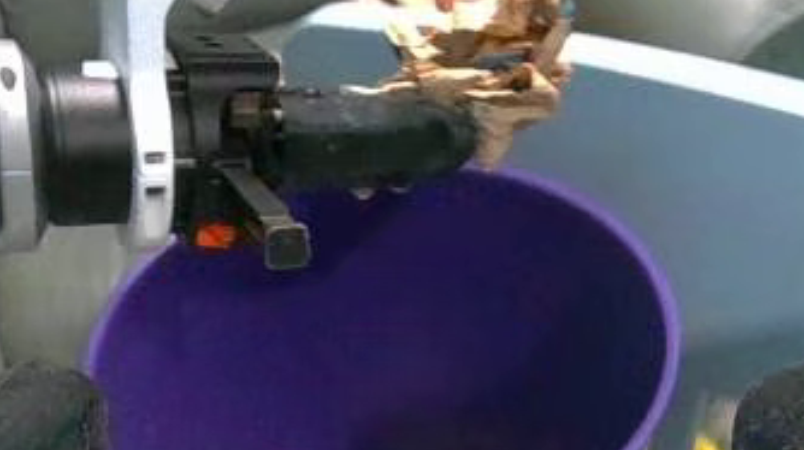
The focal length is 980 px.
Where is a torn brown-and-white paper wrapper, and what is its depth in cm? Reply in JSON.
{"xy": [473, 42], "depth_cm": 34.1}
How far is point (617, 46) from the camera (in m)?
0.51
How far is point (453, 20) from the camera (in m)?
0.35
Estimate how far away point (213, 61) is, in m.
0.28
